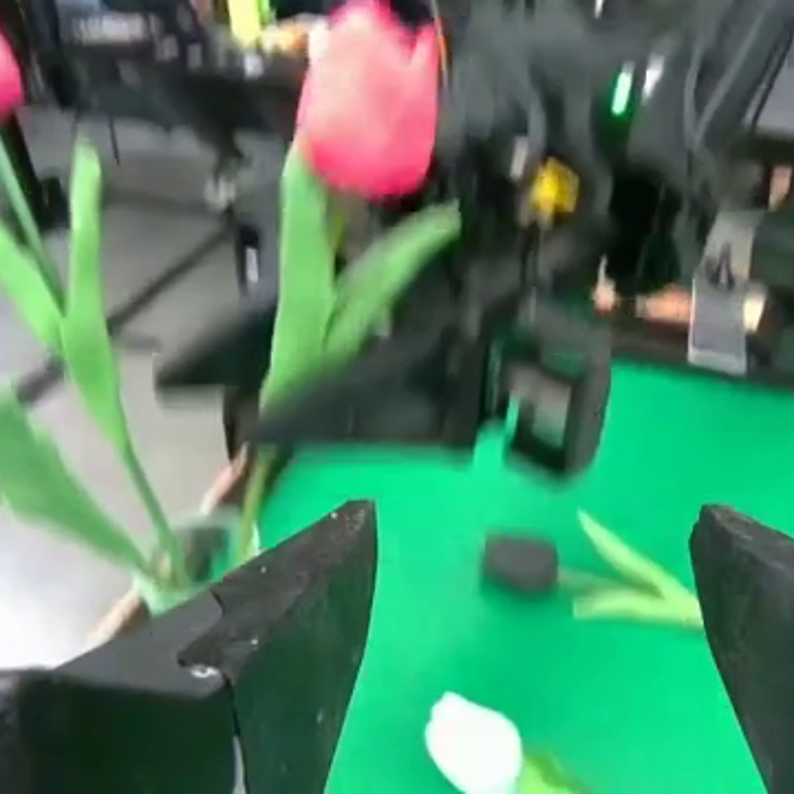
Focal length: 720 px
Suppose the green leaf at (40,488) gets carried past the white tulip at (473,735) to its far side. Would it go left or right across the image?
Right.
Does moving the green stem at (51,272) rightward, as the camera sees it, eat into the gap between it and the white tulip at (473,735)?
Yes.
If the gripper visits the green stem at (51,272) and then comes home, is the homeward part of the trip rightward as seen from the wrist camera?
Yes.
Which statement about distance from the camera is false: the white tulip at (473,735) is nearer or the green leaf at (40,488) is nearer?
The white tulip is nearer.
